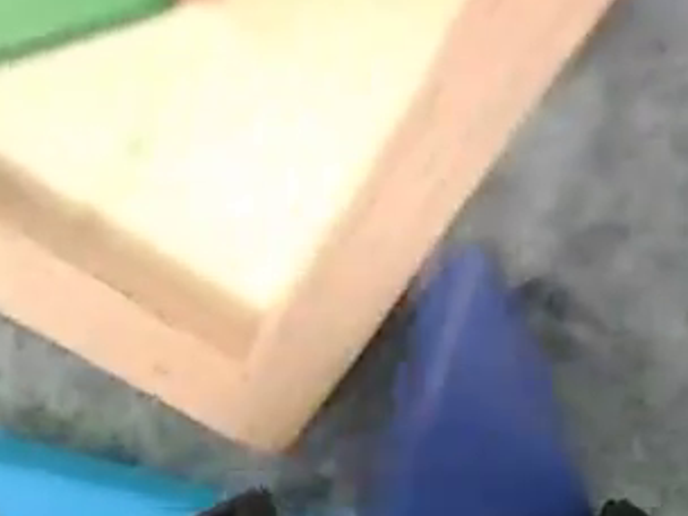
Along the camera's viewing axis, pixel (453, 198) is 10.5 cm out.
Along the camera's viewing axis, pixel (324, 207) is 10.9 cm out.
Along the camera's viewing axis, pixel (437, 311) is 11.0 cm out.
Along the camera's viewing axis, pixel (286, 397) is 11.2 cm out.
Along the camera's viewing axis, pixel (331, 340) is 11.0 cm out.
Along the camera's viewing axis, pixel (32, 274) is 10.7 cm out.
